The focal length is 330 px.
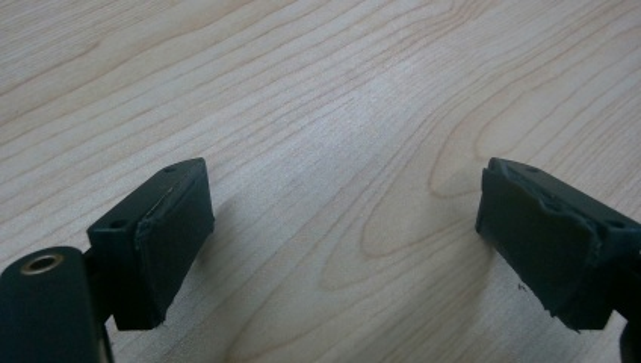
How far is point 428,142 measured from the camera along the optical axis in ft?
0.392

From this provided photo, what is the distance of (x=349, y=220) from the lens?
4.39 inches

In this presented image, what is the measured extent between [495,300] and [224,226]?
0.091 meters

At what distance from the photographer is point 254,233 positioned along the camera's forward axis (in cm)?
11.0

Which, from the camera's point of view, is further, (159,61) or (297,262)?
(159,61)

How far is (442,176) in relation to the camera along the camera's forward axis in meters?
0.117

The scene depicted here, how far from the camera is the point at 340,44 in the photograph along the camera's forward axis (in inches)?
5.29

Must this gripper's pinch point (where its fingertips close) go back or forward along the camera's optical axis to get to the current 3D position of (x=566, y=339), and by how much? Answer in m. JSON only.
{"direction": "back", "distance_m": 0.025}

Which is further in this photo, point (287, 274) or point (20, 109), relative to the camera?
point (20, 109)

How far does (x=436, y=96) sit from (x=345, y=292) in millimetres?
80

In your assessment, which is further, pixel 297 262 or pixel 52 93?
pixel 52 93

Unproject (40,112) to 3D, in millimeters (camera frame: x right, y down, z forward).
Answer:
(-109, -27, 126)

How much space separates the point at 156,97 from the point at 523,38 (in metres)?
0.152

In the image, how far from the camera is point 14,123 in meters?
0.124

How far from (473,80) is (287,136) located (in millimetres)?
76

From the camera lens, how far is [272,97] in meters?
0.128

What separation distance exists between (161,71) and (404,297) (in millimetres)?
126

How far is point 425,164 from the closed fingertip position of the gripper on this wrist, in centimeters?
3.0

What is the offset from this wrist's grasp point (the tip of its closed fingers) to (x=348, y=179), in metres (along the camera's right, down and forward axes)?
(0.000, -0.003, 0.005)

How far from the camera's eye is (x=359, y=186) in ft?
0.380

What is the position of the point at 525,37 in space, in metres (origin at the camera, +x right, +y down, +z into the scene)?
(0.086, -0.061, 0.136)

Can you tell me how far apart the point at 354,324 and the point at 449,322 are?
0.096 feet

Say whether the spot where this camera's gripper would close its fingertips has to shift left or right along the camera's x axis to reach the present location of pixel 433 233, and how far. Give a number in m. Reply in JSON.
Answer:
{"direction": "right", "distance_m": 0.028}

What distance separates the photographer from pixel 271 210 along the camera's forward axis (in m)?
0.113

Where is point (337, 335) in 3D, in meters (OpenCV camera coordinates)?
(0.005, 0.046, 0.099)
